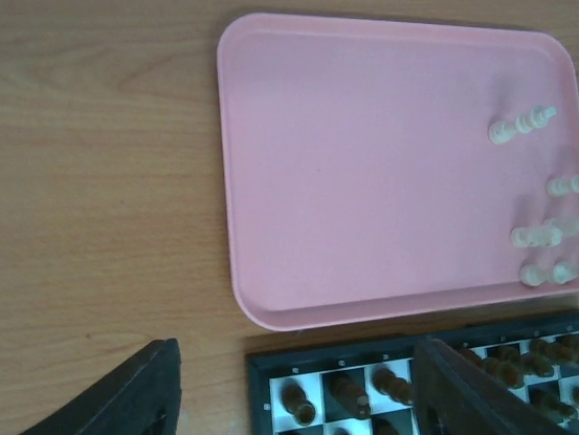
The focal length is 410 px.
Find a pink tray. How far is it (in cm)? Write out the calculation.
Pixel: (376, 203)
Endpoints: (400, 22), (420, 312)
Span in pixels = sqrt((420 - 400)^2 + (312 - 22)^2) = 291 px
Real span ≈ 22.2 cm
Distance = focal length * real span / span in pixels = 410 * 22.2 / 291 = 31.3 cm
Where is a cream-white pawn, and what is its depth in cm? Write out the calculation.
Pixel: (502, 131)
Endpoints: (489, 137), (556, 110)
Span in pixels = sqrt((556 - 489)^2 + (137 - 110)^2) = 72 px
Real span ≈ 5.4 cm
Distance = focal length * real span / span in pixels = 410 * 5.4 / 72 = 30.8 cm
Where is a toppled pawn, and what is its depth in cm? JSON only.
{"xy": [397, 388], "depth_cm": 24.6}
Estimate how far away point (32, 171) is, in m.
0.252
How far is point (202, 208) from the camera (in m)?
0.275
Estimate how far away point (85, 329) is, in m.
0.249
